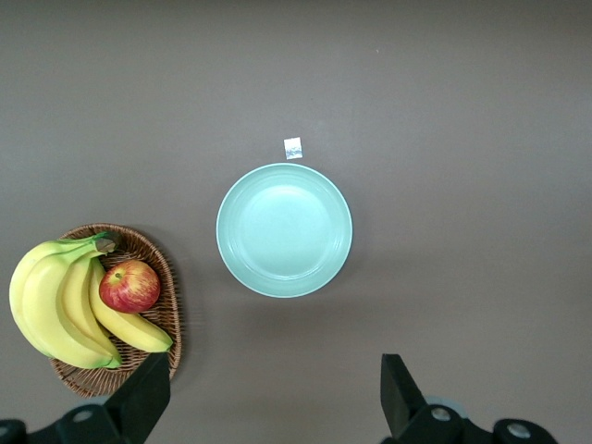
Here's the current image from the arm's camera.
range to the small white tag seen at (293, 148) from gripper tips (cm) ... 41
